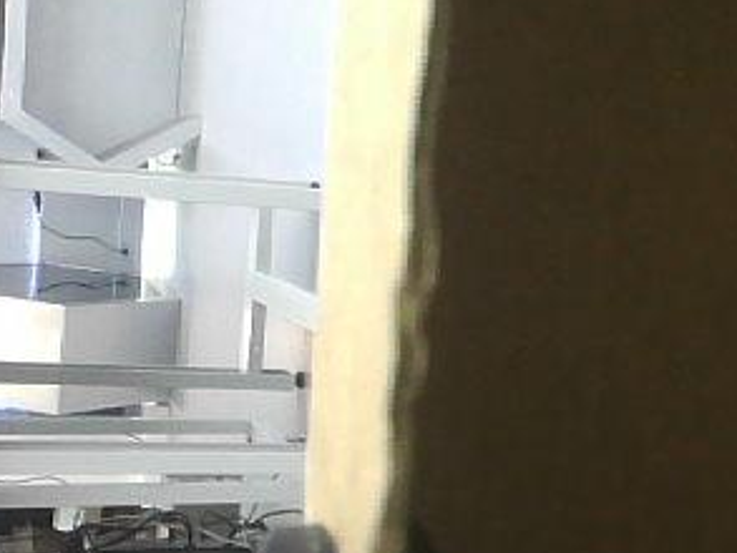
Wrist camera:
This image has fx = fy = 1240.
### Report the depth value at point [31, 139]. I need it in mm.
4554 mm

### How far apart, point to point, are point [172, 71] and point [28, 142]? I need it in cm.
59.3 cm

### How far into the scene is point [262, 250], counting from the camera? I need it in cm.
351.0 cm

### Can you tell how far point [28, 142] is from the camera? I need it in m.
4.601 m

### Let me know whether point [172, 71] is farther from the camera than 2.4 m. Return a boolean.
True

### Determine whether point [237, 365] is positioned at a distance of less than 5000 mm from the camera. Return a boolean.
True

